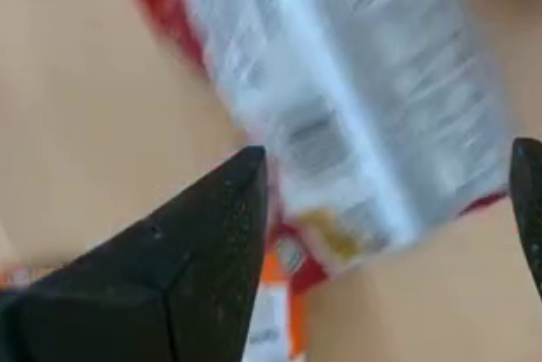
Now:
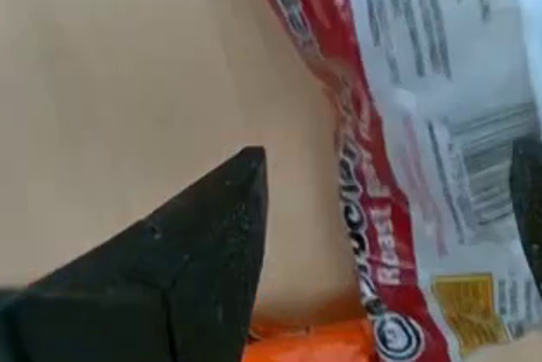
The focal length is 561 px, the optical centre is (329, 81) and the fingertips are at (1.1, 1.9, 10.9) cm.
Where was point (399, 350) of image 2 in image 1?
[289, 264]
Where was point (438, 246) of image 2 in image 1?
[295, 190]
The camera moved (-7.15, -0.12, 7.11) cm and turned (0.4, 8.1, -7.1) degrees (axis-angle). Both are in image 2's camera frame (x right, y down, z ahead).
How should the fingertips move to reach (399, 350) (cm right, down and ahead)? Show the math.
Match in image 1: (289, 264)
Lens distortion: small
With the camera's turn undone = (289, 264) rotated by (-0.4, -8.1, 7.1) degrees = (185, 261)
Disparity in x = 185 - 399 = -214 px
Pixels from centre = 185 - 329 = -144 px
Depth = (focal length × move right - pixels from centre × move ahead) / disparity = (561 × (-7.15) - (-144) × 7.11) / (-214) = (-4011.15 - (-1023.84)) / (-214) = -2987.31 / (-214) = 14.0 cm
Right of the camera = (x - centre x) × depth / focal length = (399 - 329) × 14.0 / 561 = 1.7 cm
Down from the camera = (y - centre y) × depth / focal length = (350 - 81) × 14.0 / 561 = 6.7 cm
From the fingertips = (right, down, depth) - fingertips = (1.7, 6.7, 14.0) - (1.1, 1.9, 10.9) = (0.6, 4.8, 3.1) cm
Is that point where the fingertips would close? no
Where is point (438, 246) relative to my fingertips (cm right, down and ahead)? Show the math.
Match in image 1: (295, 190)
Lens distortion: small
With the camera's turn undone = (295, 190) rotated by (-0.4, -8.1, 7.1) degrees = (200, 186)
Disparity in x = 200 - 438 = -238 px
Pixels from centre = 200 - 329 = -129 px
Depth = (focal length × move right - pixels from centre × move ahead) / disparity = (561 × (-7.15) - (-129) × 7.11) / (-238) = (-4011.15 - (-917.19)) / (-238) = -3093.96 / (-238) = 13.0 cm
Right of the camera = (x - centre x) × depth / focal length = (438 - 329) × 13.0 / 561 = 2.5 cm
Down from the camera = (y - centre y) × depth / focal length = (246 - 81) × 13.0 / 561 = 3.8 cm
From the fingertips = (right, down, depth) - fingertips = (2.5, 3.8, 13.0) - (1.1, 1.9, 10.9) = (1.4, 1.9, 2.1) cm
Is that point where the fingertips would close? no
